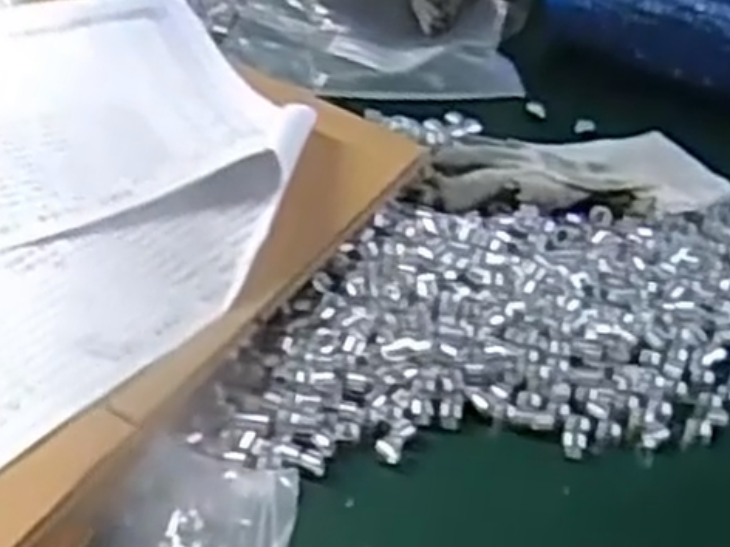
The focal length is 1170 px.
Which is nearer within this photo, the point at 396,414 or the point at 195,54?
the point at 396,414

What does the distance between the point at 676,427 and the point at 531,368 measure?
3.19 inches

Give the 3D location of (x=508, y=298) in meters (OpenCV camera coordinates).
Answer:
(0.078, 0.014, 0.632)

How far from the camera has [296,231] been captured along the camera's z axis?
2.042 ft

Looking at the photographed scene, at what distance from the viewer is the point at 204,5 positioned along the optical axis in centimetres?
85.0

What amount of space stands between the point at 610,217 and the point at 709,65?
0.629 ft

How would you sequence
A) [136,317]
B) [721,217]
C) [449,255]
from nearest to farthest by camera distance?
[136,317] → [449,255] → [721,217]

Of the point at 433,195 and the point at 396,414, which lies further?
the point at 433,195

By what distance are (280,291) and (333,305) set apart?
0.100 ft

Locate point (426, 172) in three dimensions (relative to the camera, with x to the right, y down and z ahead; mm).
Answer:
(38, -60, 715)

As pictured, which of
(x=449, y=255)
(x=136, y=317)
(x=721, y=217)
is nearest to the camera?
(x=136, y=317)

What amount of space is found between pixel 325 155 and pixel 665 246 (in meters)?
0.206

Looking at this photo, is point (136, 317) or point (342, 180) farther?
point (342, 180)

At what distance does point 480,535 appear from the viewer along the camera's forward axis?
1.794ft

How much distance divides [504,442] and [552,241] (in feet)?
0.462

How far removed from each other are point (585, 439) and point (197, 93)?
30.3 cm

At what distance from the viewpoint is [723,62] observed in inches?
32.23

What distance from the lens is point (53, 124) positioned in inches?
26.70

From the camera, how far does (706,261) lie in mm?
686

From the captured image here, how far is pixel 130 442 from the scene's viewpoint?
52.5 centimetres

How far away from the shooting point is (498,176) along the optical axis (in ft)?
2.257

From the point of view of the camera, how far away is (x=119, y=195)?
62.9 centimetres

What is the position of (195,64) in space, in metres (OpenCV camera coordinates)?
(-0.101, -0.125, 0.721)
